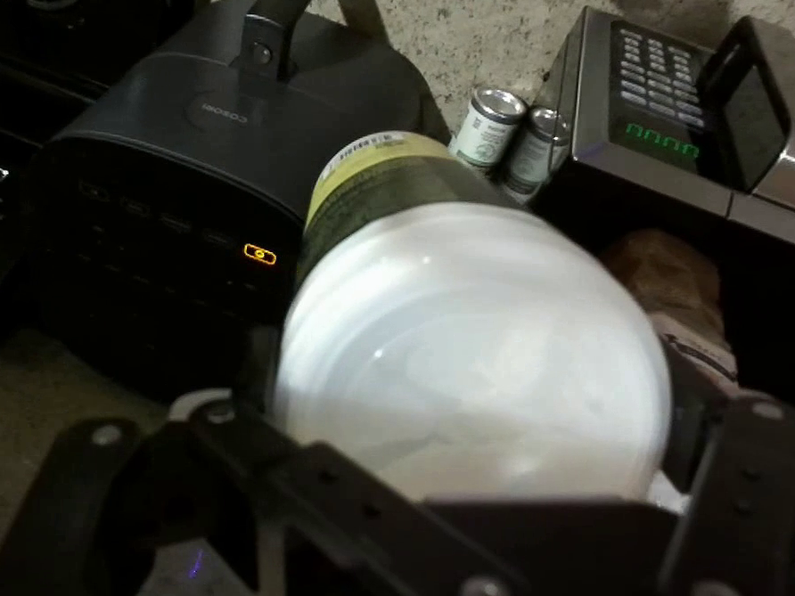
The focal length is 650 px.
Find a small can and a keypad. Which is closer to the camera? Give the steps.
Small can: pixel (497, 108), depth ≈ 59.9 cm
Keypad: pixel (656, 66), depth ≈ 46.1 cm
Depths: 46.1 < 59.9
Closer: keypad
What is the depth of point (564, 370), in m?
0.127
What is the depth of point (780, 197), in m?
0.357
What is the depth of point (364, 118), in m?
0.530
